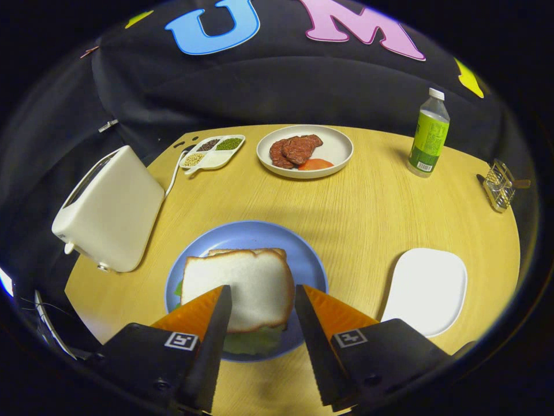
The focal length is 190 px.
**What's the depth of the white toaster at pixel (111, 211) in this frame?
[a] 4.7 inches
[b] 8.2 inches**
[b]

**19 inches — is the blue plate at pixel (248, 234) closer than that to the camera?
[a] No
[b] Yes**
[b]

**Which is more close to camera, the wooden table at pixel (369, 208) or the spot at (153, 197)?
[a] the wooden table at pixel (369, 208)
[b] the spot at (153, 197)**
[a]

